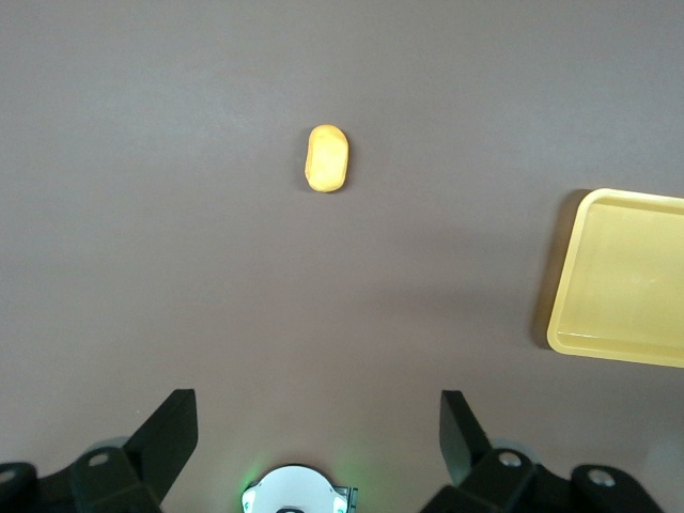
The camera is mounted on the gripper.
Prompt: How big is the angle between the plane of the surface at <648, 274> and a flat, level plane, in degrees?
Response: 0

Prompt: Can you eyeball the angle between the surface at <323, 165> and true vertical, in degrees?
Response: 81

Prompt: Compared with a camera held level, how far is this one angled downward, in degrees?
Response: 78

